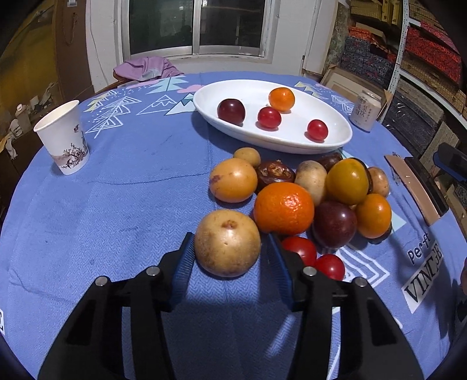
The horizontal direction the purple cloth at (143,69) must move in the image to reach the tan round fruit at (227,240) is right.
The white plate at (289,141) reaches the tan round fruit at (227,240) after moving, by the camera's directions, 2.4 inches left, 3.1 inches down and 2.7 inches back.
Toward the white plate at (289,141), the purple cloth at (143,69) must move in the image in this vertical direction: down.
In terms of distance from the viewer, the purple cloth at (143,69) is, compared with the tan round fruit at (227,240), farther.
